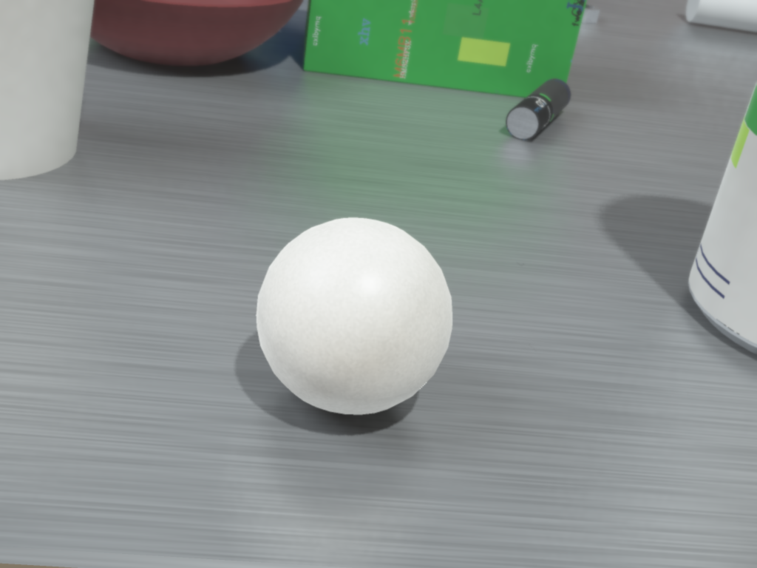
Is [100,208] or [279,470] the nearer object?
[279,470]

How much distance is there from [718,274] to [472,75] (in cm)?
19.5

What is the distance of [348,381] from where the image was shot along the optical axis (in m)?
0.192

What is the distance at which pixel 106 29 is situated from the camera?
379mm

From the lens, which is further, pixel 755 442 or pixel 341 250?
pixel 755 442

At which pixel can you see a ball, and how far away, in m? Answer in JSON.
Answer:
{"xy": [354, 316], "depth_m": 0.188}

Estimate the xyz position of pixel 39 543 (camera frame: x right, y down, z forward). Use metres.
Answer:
(-0.060, 0.046, 0.169)

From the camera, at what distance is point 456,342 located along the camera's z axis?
0.810ft

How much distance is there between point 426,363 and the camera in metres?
0.198

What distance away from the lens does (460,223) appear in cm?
31.0

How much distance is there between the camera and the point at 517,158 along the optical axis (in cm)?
36.9

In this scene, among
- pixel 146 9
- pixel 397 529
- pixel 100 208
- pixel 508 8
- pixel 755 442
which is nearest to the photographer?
pixel 397 529

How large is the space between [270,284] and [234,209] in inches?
3.99

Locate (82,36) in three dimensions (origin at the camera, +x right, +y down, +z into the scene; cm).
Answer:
(-8.9, -7.5, 28.8)

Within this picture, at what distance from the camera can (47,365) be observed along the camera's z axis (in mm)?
214

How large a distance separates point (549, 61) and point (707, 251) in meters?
0.182

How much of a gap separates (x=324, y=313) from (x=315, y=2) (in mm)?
255

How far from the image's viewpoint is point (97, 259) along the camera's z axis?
0.844 feet
